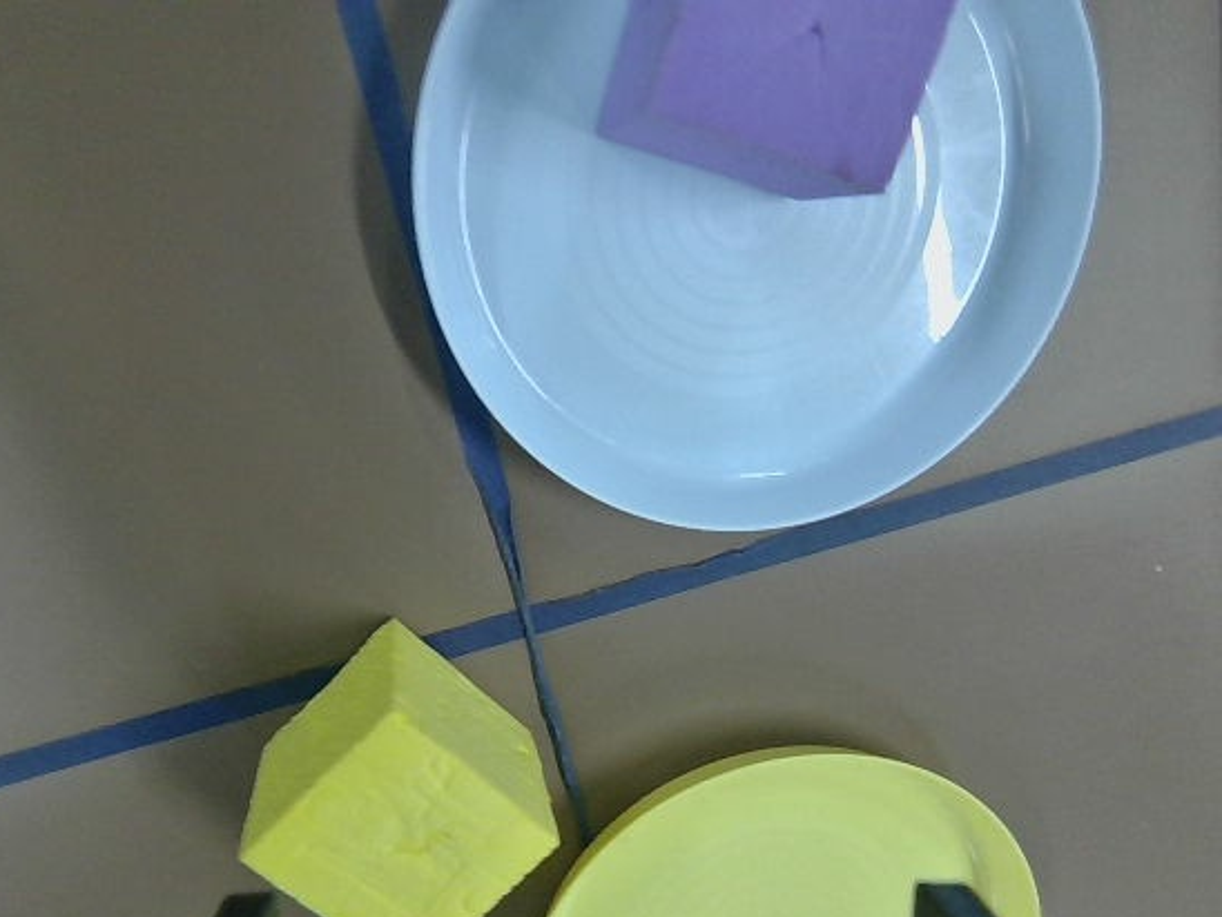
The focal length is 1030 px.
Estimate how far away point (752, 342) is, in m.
0.305
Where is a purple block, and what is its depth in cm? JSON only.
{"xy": [788, 99], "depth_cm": 23.0}
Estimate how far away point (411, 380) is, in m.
0.301
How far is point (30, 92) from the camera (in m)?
0.267
